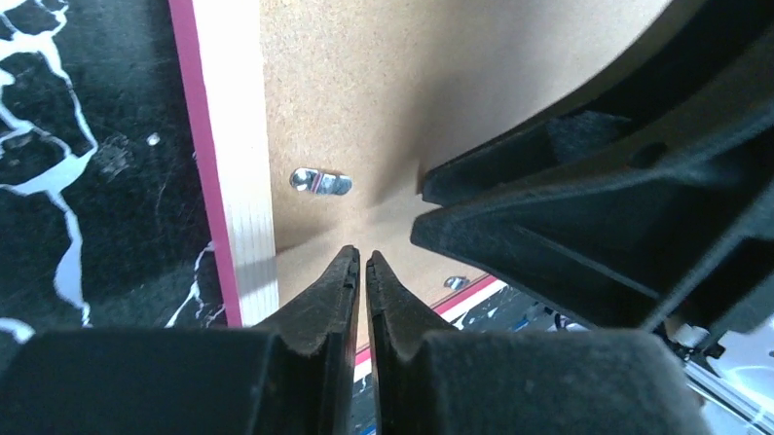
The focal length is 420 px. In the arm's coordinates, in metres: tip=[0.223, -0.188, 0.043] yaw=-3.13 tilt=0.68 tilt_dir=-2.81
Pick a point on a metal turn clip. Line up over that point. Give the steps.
Metal turn clip: pixel (320, 180)
Going straight down, the gripper lands at: (333, 229)
Error right in the image ≈ -0.004 m
Error up in the image ≈ 0.025 m
Image right, in the arm's axes = (cos(yaw), sin(yaw)) = (cos(-3.13), sin(-3.13)) = (-1.000, -0.012)
Image up, in the arm's axes = (-sin(yaw), cos(yaw)) = (0.012, -1.000)
Move = error right * image right + error up * image up = -0.004 * (-1.000, -0.012) + 0.025 * (0.012, -1.000) = (0.004, -0.025) m
New position = tip + move = (0.223, -0.188) + (0.004, -0.025) = (0.227, -0.213) m
Length of the move = sqrt(0.004^2 + (-0.025)^2) = 0.025 m
Already lined up (within 0.02 m)? 0.025 >= 0.02, so no
